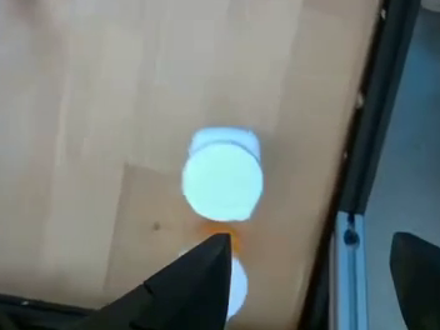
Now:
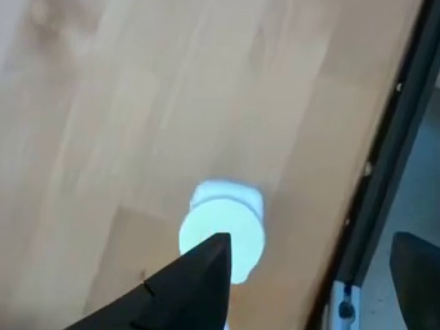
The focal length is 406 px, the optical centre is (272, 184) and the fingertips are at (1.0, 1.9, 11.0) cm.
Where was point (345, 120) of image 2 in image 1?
[333, 54]
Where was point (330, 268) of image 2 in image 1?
[332, 200]
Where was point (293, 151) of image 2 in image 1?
[284, 91]
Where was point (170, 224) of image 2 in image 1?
[173, 174]
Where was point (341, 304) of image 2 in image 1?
[346, 232]
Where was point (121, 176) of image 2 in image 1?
[122, 136]
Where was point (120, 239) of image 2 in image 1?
[130, 195]
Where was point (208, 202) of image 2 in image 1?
[206, 148]
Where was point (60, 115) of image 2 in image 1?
[54, 82]
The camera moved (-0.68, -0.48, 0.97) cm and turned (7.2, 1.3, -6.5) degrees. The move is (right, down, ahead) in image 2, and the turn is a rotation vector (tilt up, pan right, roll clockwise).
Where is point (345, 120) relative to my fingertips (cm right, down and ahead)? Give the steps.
Match in image 1: (333, 54)
Lens distortion: small
With the camera's turn undone = (333, 54) rotated by (-7.2, -1.3, 6.5) degrees = (333, 115)
Parallax in x = 333 - 345 = -12 px
Pixels from centre = 333 - 272 = 61 px
Depth = (focal length · move right - pixels from centre · move ahead) / parallax = (406 · (-0.68) - 61 · 0.97) / (-12) = (-276.08 - 59.17) / (-12) = -335.25 / (-12) = 27.9 cm
Right of the camera = (x - centre x) · depth / focal length = (345 - 272) · 27.9 / 406 = 5.0 cm
Down from the camera = (y - centre y) · depth / focal length = (120 - 184) · 27.9 / 406 = -4.4 cm
Offset = (right, down, depth) - fingertips = (5.0, -4.4, 27.9) - (1.0, 1.9, 11.0) = (4.0, -6.3, 16.9) cm
Is that point where the fingertips would close? no
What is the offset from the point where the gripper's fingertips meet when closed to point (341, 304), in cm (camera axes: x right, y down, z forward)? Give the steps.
Match in image 1: (346, 232)
Lens distortion: small
With the camera's turn undone = (346, 232) rotated by (-7.2, -1.3, 6.5) degrees = (329, 292)
Parallax in x = 329 - 341 = -12 px
Pixels from centre = 329 - 272 = 57 px
Depth = (focal length · move right - pixels from centre · move ahead) / parallax = (406 · (-0.68) - 57 · 0.97) / (-12) = (-276.08 - 55.29) / (-12) = -331.37 / (-12) = 27.6 cm
Right of the camera = (x - centre x) · depth / focal length = (341 - 272) · 27.6 / 406 = 4.7 cm
Down from the camera = (y - centre y) · depth / focal length = (304 - 184) · 27.6 / 406 = 8.2 cm
Offset = (right, down, depth) - fingertips = (4.7, 8.2, 27.6) - (1.0, 1.9, 11.0) = (3.7, 6.3, 16.6) cm
Is that point where the fingertips would close? no
